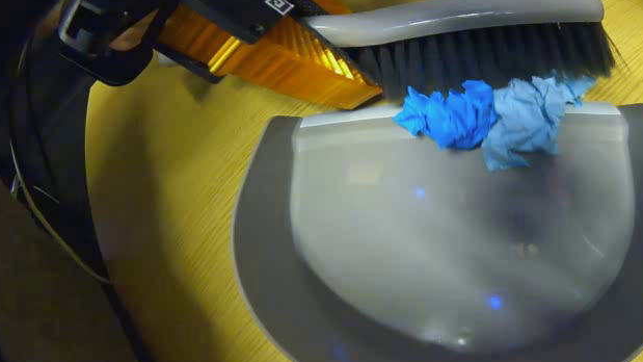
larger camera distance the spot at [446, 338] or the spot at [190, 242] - The spot at [190, 242].
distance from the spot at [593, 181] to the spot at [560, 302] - 75 millimeters.
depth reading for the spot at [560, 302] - 116 millimeters.
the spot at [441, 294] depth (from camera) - 144 millimeters.
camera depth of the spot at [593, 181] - 128 millimeters.
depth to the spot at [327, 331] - 141 millimeters.
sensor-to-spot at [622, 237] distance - 111 millimeters.
